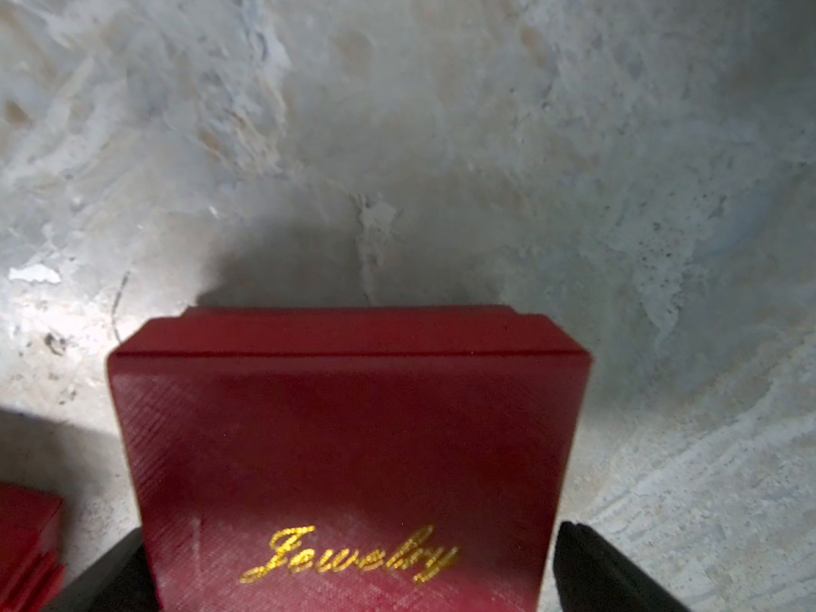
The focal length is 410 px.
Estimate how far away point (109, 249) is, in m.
0.095
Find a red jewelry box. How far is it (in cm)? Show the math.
Location: (347, 448)
Endpoints: (138, 496), (558, 496)
Span in pixels = 558 - 138 = 420 px
Real span ≈ 7.9 cm
Depth = focal length · real span / span in pixels = 410 · 7.9 / 420 = 7.7 cm
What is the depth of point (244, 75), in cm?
8.4
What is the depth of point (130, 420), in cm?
7.1
